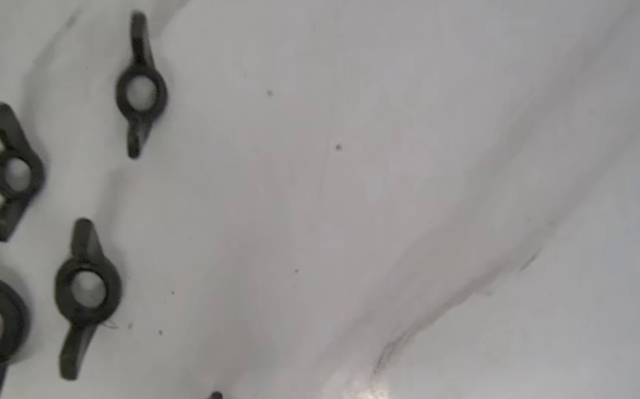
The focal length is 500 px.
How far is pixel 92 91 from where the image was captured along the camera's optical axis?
11.5 cm

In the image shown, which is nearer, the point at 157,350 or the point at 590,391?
the point at 157,350

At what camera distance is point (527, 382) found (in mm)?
137

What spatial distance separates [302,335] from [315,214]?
0.03 metres

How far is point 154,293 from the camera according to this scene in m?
0.12

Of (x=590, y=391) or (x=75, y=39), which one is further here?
(x=590, y=391)

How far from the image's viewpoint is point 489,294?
134mm

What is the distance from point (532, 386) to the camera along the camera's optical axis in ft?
0.45

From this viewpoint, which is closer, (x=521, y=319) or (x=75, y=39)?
(x=75, y=39)

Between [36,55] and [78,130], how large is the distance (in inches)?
0.69

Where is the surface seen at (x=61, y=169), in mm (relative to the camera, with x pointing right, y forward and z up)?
(-62, 114, 7)

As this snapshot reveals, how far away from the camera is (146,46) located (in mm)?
114

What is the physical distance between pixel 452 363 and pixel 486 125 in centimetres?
5.5

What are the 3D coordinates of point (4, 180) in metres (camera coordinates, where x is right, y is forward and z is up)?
(-0.075, 0.110, 0.004)

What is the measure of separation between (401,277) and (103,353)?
78 mm

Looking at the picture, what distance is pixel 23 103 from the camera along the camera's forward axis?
112mm

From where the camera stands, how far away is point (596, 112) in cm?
13.7

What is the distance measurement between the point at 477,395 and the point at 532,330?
2.1cm

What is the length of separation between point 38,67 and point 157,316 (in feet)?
0.20

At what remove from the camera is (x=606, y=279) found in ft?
0.46

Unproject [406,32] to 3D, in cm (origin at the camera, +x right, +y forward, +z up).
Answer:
(1.8, 12.8, 3.4)
